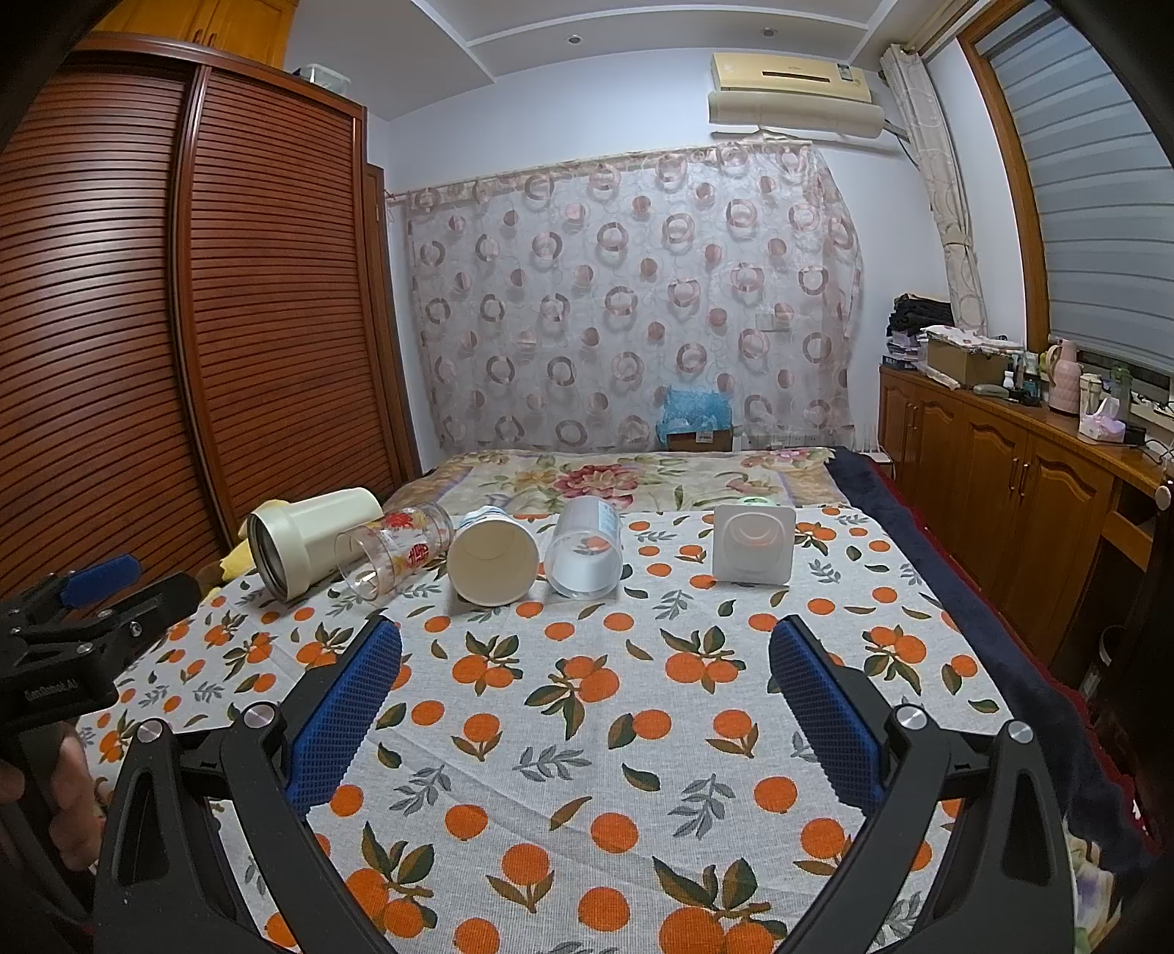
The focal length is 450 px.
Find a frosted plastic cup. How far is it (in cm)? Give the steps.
Location: (585, 558)
Edge pixels: (548, 547), (621, 547)
Apparent size = 621 - 548 = 73 px
Actual size ≈ 5.4 cm
Depth = focal length * actual size / apparent size = 450 * 5.4 / 73 = 33.3 cm
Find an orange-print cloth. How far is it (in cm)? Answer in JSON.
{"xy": [569, 776], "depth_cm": 19.2}
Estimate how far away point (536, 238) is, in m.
1.998
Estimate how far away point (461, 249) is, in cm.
206.8
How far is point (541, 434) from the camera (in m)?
2.372
